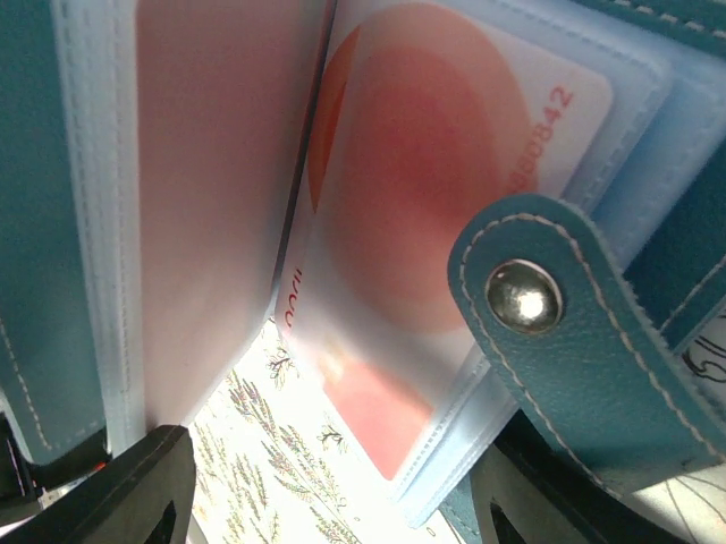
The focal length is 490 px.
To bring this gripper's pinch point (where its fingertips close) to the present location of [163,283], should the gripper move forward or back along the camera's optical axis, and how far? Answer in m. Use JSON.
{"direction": "back", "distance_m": 0.020}

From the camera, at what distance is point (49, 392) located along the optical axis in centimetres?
8.0

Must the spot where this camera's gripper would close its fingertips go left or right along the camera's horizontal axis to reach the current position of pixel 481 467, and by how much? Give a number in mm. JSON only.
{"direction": "right", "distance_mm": 27}

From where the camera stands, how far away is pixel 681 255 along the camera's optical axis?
64mm

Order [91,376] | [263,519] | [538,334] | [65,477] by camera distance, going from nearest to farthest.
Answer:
[538,334] → [91,376] → [263,519] → [65,477]

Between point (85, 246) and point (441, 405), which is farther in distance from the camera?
point (441, 405)

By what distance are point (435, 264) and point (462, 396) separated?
2.3cm

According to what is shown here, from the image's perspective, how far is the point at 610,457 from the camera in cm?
6.4

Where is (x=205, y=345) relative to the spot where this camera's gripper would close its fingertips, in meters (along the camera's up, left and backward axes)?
(0.019, 0.029, -0.007)

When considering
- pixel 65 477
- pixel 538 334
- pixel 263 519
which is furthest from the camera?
pixel 65 477

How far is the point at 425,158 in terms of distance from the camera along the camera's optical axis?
77mm

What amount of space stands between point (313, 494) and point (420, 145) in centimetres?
13.6

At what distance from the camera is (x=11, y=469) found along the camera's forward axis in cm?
35.3

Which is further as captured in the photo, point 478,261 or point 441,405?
point 441,405

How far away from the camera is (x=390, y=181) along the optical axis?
0.276 feet

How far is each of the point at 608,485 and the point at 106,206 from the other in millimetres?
76

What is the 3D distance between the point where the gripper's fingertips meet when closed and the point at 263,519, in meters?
0.145

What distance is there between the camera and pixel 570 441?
0.218 ft

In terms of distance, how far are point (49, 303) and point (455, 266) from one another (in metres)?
0.058

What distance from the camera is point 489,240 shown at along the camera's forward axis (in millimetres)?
60

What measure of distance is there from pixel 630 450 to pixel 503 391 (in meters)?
0.019

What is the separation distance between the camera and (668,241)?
0.210 feet

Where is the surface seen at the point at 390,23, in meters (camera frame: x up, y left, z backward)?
(0.039, -0.004, -0.076)

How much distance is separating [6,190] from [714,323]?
0.299 ft

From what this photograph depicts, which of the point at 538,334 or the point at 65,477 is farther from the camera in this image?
the point at 65,477

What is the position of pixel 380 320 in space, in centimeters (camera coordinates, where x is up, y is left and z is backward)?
(-0.9, -0.3, -9.6)

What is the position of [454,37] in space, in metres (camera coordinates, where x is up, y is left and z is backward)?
(0.032, -0.012, -0.067)
